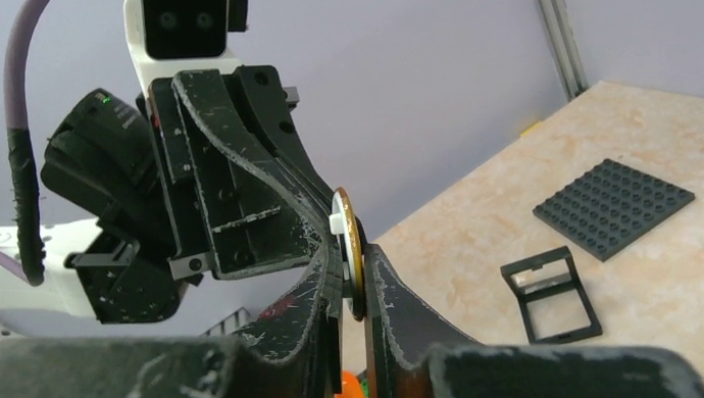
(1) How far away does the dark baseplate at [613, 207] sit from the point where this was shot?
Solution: 20.4 in.
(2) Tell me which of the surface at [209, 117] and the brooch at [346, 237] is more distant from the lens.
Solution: The surface at [209, 117].
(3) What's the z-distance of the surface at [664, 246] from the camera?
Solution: 17.8 in.
